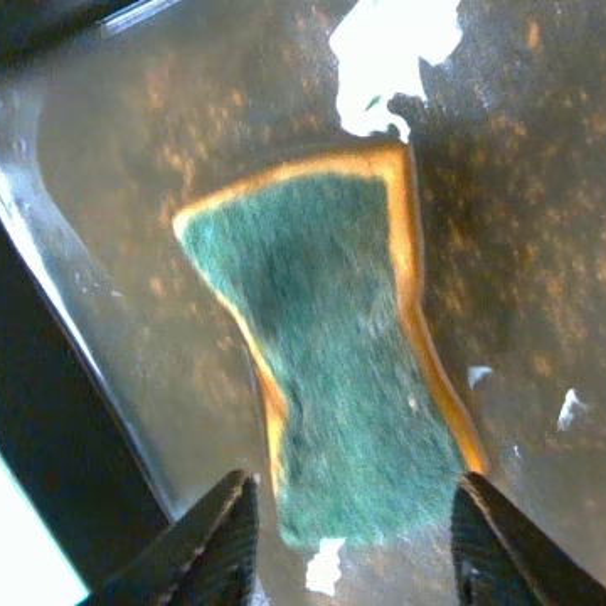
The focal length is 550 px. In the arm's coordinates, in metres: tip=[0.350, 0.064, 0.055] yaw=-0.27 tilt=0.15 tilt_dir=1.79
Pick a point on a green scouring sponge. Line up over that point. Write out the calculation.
Green scouring sponge: pixel (302, 238)
Where the gripper would land: (362, 406)
Error right in the picture: about -0.014 m
Error up in the picture: about 0.040 m
Picture right, in the arm's axes = (cos(yaw), sin(yaw)) = (cos(-0.27), sin(-0.27)) = (0.964, -0.267)
Picture up, in the arm's axes = (-sin(yaw), cos(yaw)) = (0.267, 0.964)
Move = error right * picture right + error up * picture up = -0.014 * (0.964, -0.267) + 0.040 * (0.267, 0.964) = (-0.003, 0.042) m
Target = tip + move = (0.350, 0.064) + (-0.003, 0.042) = (0.347, 0.106) m
Distance to move = sqrt((-0.003)^2 + 0.042^2) = 0.042 m
Lined up already (within 0.02 m)? 0.042 >= 0.02, so no
